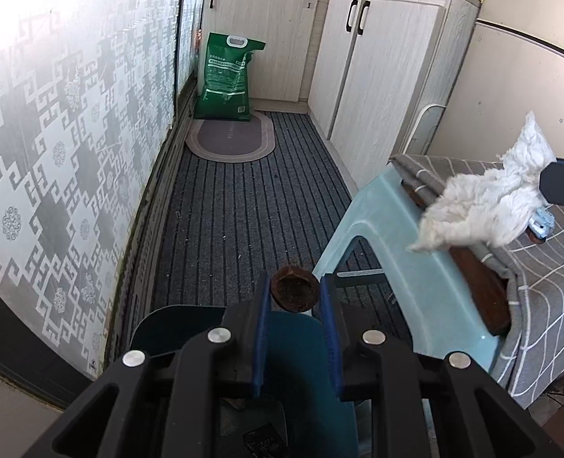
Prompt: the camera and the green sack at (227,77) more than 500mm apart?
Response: Yep.

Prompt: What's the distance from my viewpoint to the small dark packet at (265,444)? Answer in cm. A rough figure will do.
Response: 39cm.

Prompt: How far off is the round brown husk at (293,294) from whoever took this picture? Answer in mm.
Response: 120mm.

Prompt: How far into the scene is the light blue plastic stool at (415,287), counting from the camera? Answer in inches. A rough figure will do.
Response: 9in.

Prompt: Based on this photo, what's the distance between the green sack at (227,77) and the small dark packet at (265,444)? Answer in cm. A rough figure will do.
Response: 132cm.

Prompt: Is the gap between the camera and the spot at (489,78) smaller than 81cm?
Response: Yep.

